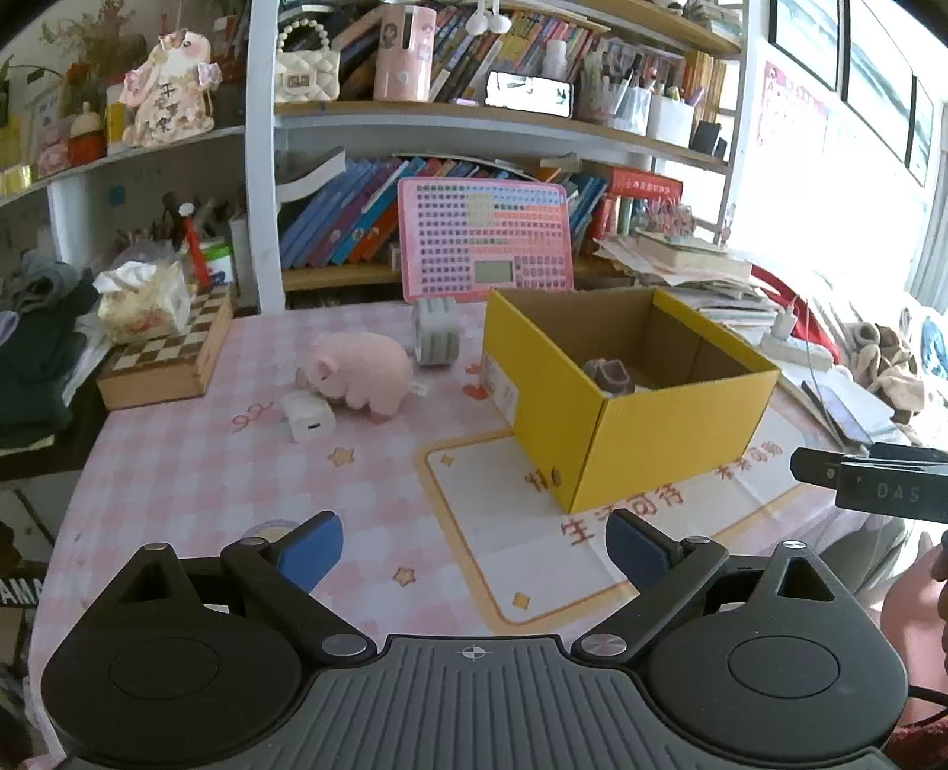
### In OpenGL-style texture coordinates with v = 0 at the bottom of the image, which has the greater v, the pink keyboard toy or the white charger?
the pink keyboard toy

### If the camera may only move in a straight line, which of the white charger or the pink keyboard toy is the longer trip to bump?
the pink keyboard toy

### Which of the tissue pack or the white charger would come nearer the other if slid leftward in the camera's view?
the white charger

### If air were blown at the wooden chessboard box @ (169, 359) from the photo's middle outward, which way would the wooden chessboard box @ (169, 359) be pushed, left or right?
left

